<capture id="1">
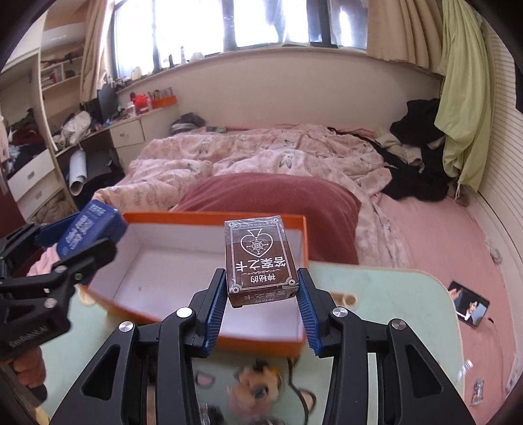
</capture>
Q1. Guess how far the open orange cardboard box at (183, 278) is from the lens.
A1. About 23.0 centimetres

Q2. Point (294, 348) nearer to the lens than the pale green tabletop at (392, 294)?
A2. Yes

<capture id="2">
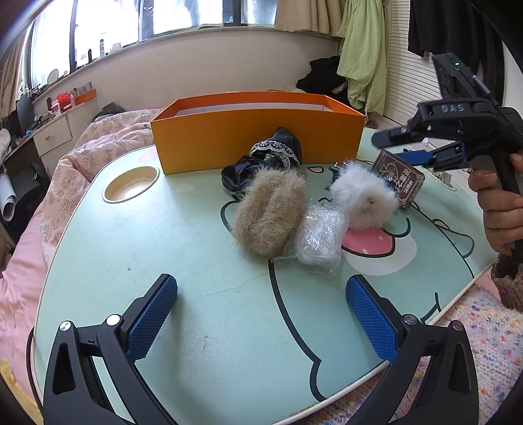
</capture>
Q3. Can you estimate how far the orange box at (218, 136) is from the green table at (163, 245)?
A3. About 11.8 centimetres

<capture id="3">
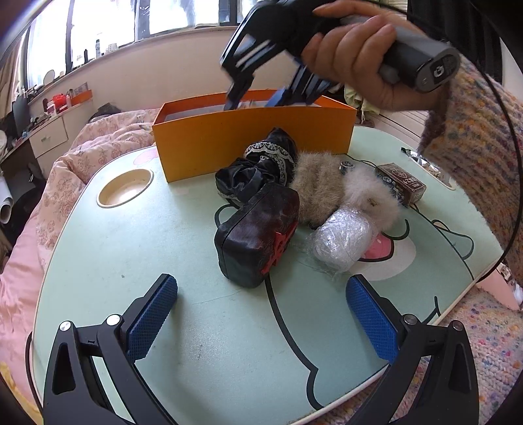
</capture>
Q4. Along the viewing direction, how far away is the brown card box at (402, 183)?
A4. About 17.2 centimetres

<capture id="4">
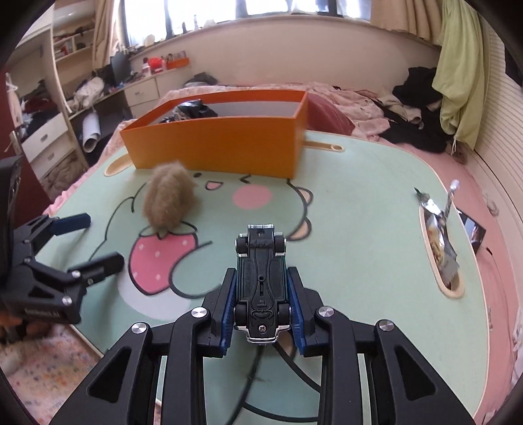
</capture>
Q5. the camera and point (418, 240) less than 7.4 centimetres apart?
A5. No

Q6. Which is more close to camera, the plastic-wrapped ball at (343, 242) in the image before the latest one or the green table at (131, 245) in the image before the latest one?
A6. The plastic-wrapped ball

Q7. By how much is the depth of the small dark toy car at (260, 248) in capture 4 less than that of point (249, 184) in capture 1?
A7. 19.3 centimetres

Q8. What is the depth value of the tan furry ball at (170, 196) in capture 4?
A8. About 14.9 centimetres

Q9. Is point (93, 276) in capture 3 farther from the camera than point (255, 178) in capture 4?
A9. No

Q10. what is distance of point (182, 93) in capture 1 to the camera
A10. About 118.6 centimetres

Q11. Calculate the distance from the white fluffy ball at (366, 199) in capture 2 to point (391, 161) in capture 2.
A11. About 6.5 centimetres

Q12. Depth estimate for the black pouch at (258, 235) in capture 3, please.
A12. About 9.6 centimetres

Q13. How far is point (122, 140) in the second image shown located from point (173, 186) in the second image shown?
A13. About 45.3 centimetres

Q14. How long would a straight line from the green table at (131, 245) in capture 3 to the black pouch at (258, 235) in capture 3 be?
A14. About 11.1 centimetres

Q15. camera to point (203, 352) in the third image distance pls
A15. About 8.6 centimetres

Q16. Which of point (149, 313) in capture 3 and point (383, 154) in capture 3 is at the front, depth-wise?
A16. Point (149, 313) in capture 3

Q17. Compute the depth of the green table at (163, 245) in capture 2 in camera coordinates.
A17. About 14.0 centimetres

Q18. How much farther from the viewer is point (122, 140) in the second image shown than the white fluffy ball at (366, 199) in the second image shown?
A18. About 32.8 centimetres

